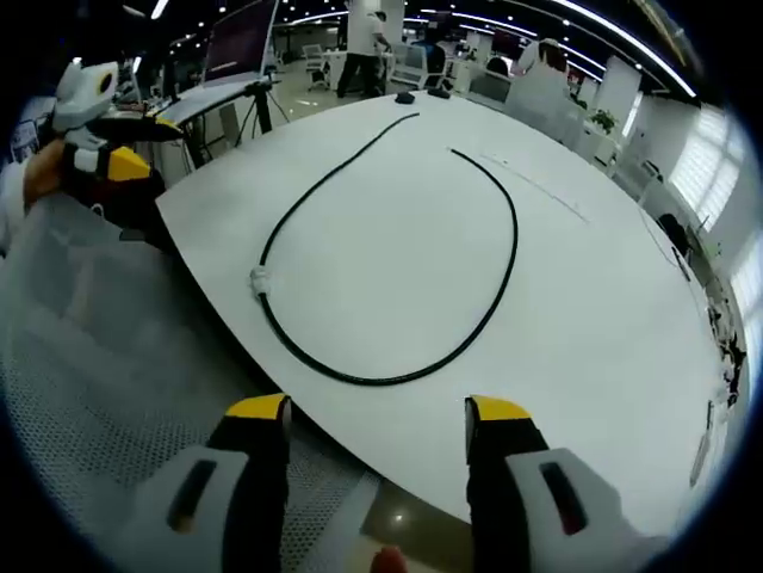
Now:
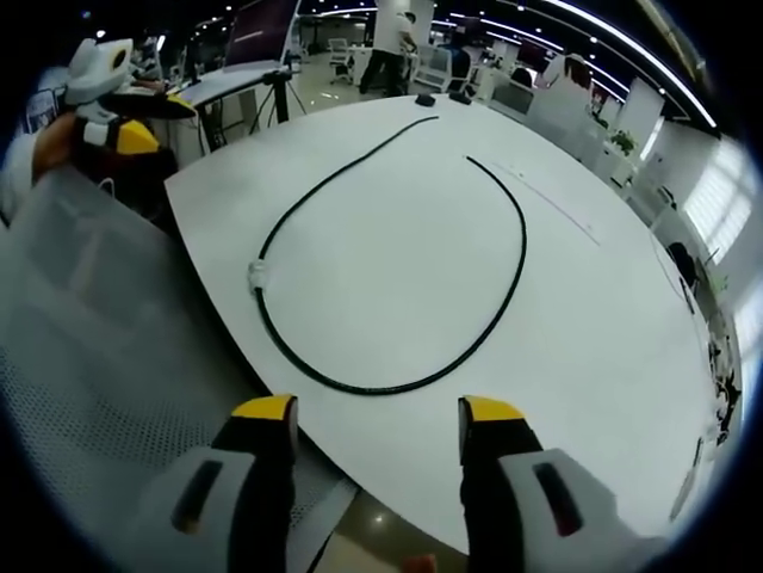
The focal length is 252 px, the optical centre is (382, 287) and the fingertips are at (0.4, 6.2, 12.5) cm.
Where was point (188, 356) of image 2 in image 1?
[197, 366]
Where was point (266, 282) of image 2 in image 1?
[269, 287]
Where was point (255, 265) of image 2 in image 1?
[257, 272]
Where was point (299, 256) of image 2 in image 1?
[298, 259]
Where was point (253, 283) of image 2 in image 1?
[256, 289]
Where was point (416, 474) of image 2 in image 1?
[429, 461]
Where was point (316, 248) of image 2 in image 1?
[315, 250]
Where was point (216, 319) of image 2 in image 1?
[221, 327]
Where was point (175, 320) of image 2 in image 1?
[179, 336]
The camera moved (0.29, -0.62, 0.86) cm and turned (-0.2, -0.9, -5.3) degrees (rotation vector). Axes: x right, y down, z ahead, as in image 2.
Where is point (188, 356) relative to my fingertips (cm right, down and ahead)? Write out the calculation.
Same point in image 1: (197, 366)
Lens distortion: too large to triangulate
Depth ≈ 18.4 cm
Right of the camera ≈ -18.7 cm
Down from the camera ≈ 6.6 cm
Offset = (right, down, depth) − fingertips = (-18.7, 6.6, 18.4) − (0.4, 6.2, 12.5) = (-19.1, 0.4, 5.9) cm
Between the fingers? no
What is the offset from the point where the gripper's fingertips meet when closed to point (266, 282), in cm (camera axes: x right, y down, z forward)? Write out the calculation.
Same point in image 1: (269, 287)
Lens distortion: small
With the camera's turn undone = (269, 287) rotated by (0.2, 0.9, 5.3) degrees = (274, 276)
Shift in x = 274 − 266 = 8 px, too small to triangulate
Depth ≈ 24.4 cm
Right of the camera ≈ -12.1 cm
Down from the camera ≈ -0.5 cm
Offset = (right, down, depth) − fingertips = (-12.1, -0.5, 24.4) − (0.4, 6.2, 12.5) = (-12.5, -6.7, 11.9) cm
Between the fingers? no
